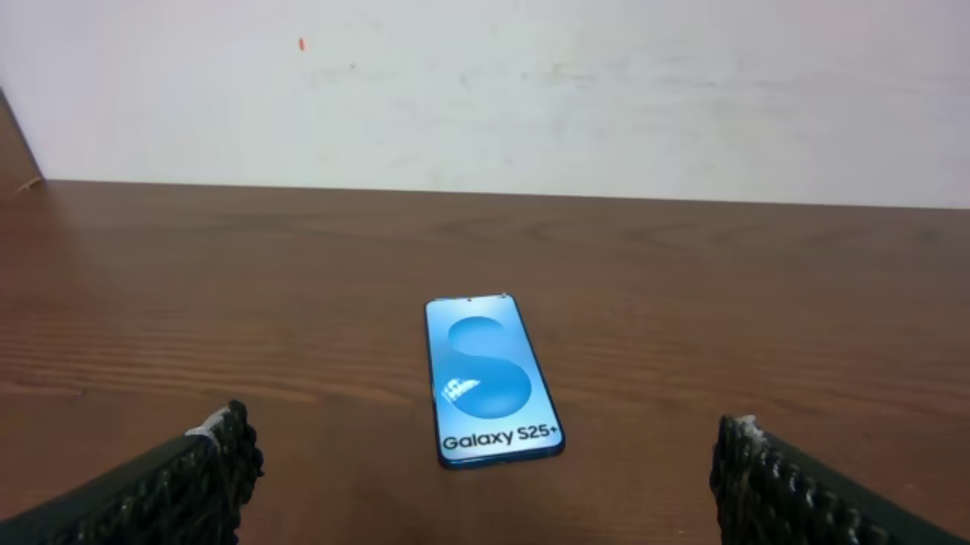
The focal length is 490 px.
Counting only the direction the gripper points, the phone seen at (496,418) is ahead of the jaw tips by 160 millimetres.
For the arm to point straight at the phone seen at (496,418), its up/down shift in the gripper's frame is 139 millimetres down.
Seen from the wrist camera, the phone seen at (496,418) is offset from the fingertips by 5 millimetres right.
